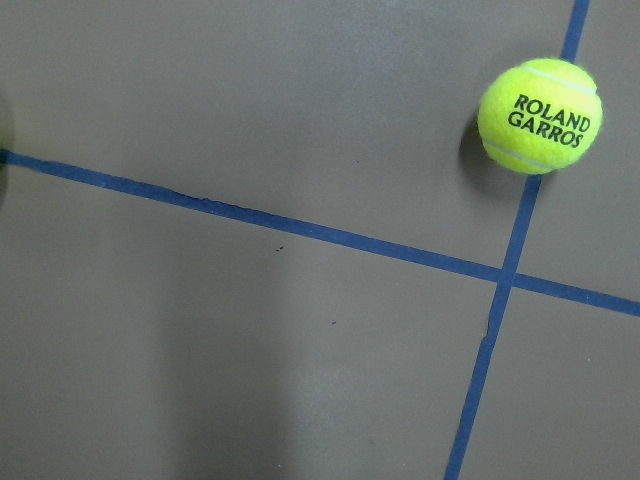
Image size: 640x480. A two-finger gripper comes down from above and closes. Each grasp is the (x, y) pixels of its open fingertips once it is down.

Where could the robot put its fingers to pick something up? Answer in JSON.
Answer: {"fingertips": [[507, 51], [558, 186]]}

